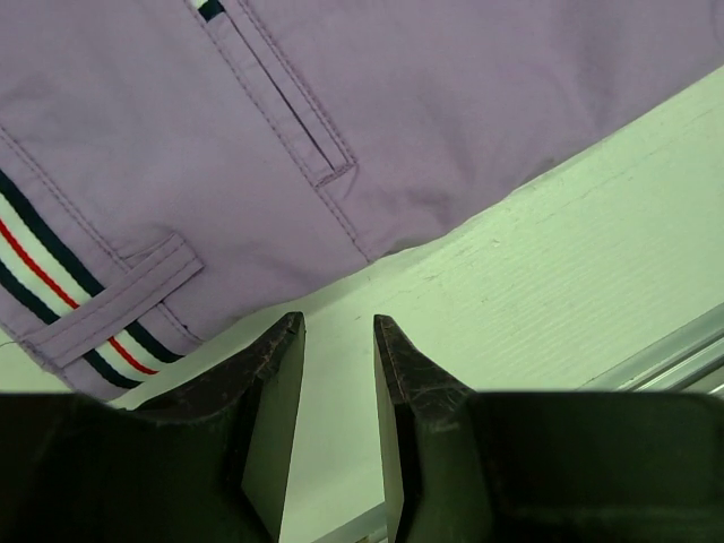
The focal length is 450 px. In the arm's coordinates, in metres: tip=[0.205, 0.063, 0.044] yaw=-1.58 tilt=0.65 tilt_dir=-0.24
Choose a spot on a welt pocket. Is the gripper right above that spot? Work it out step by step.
Welt pocket: pixel (284, 106)
Spot straight below the gripper: (326, 297)
Gap right in the image: about -0.015 m
Gap up in the image: about 0.071 m
Image right, in the arm's axes = (cos(yaw), sin(yaw)) = (cos(-1.58), sin(-1.58)) = (-0.009, -1.000)
Image up, in the arm's axes = (-sin(yaw), cos(yaw)) = (1.000, -0.009)
Move = gap right * image right + gap up * image up = -0.015 * (-0.009, -1.000) + 0.071 * (1.000, -0.009) = (0.071, 0.014) m
Goal = tip + move = (0.205, 0.063) + (0.071, 0.014) = (0.276, 0.077) m
Distance to move = sqrt(0.071^2 + 0.014^2) = 0.072 m
Lined up (within 0.02 m)? 0.072 >= 0.02, so no
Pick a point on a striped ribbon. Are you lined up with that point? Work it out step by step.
Striped ribbon: pixel (69, 283)
Spot straight below the gripper: (326, 297)
Gap right in the image: about -0.086 m
Gap up in the image: about 0.015 m
Image right, in the arm's axes = (cos(yaw), sin(yaw)) = (cos(-1.58), sin(-1.58)) = (-0.009, -1.000)
Image up, in the arm's axes = (-sin(yaw), cos(yaw)) = (1.000, -0.009)
Move = gap right * image right + gap up * image up = -0.086 * (-0.009, -1.000) + 0.015 * (1.000, -0.009) = (0.016, 0.086) m
Goal = tip + move = (0.205, 0.063) + (0.016, 0.086) = (0.221, 0.149) m
Distance to move = sqrt(0.016^2 + 0.086^2) = 0.087 m
Lined up (within 0.02 m)? 0.087 >= 0.02, so no
